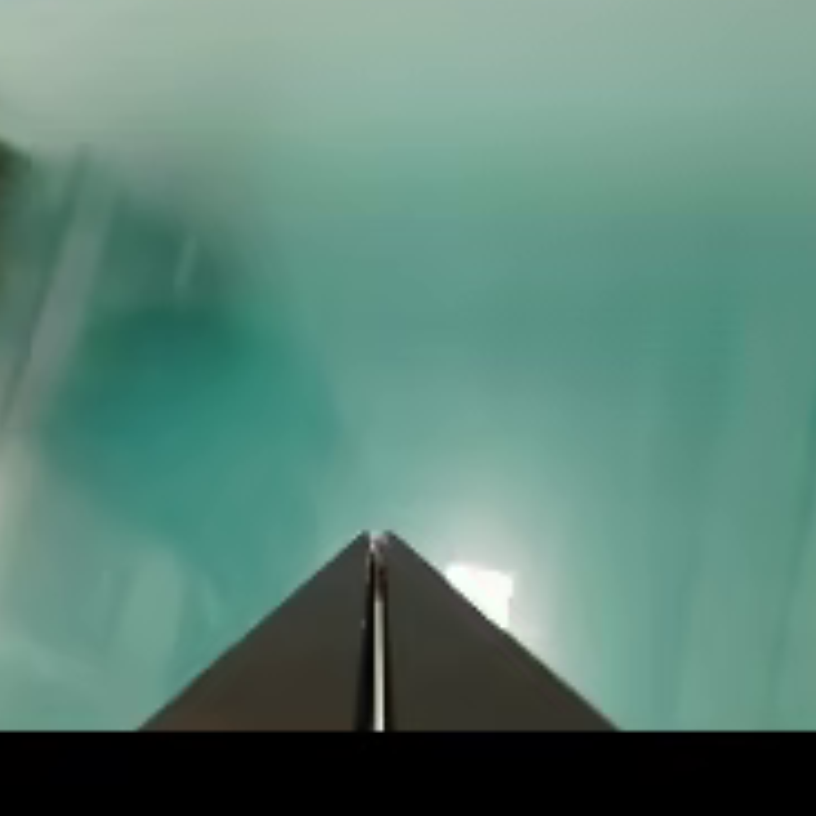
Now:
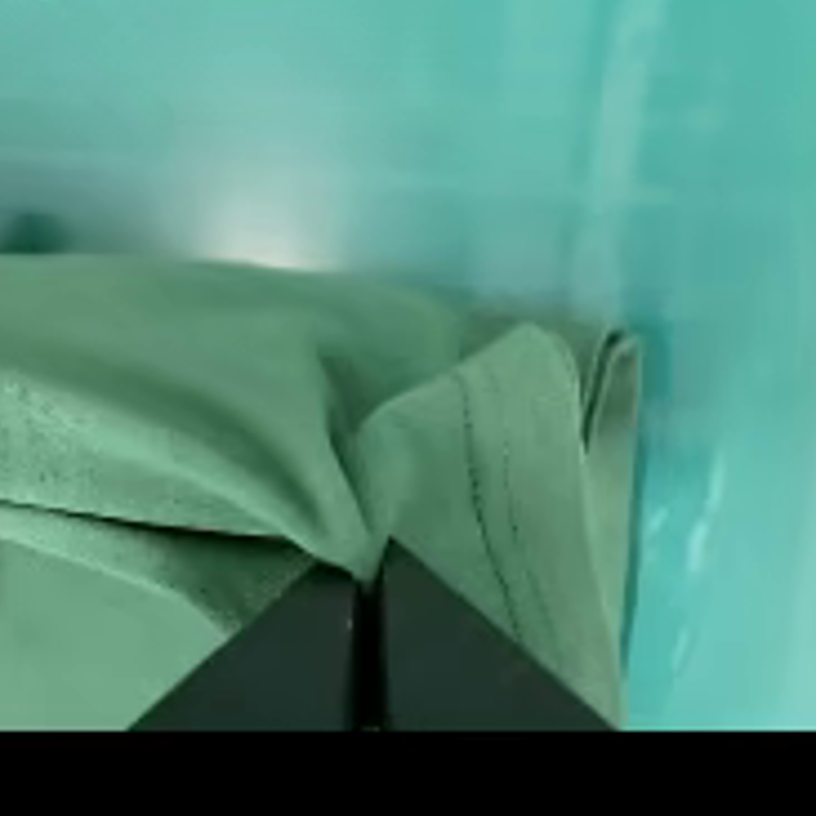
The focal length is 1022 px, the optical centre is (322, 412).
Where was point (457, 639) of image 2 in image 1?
on the gripper
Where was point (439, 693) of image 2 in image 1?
on the gripper
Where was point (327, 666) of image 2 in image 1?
on the gripper
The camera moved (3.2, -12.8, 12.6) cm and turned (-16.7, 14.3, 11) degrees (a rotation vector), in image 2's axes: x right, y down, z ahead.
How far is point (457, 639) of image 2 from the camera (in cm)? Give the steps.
In image 1: it moves with the camera, so can't triangulate
Depth by eye ≈ 12.8 cm
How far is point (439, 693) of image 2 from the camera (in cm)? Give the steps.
In image 1: it moves with the camera, so can't triangulate
Depth by eye ≈ 11.5 cm
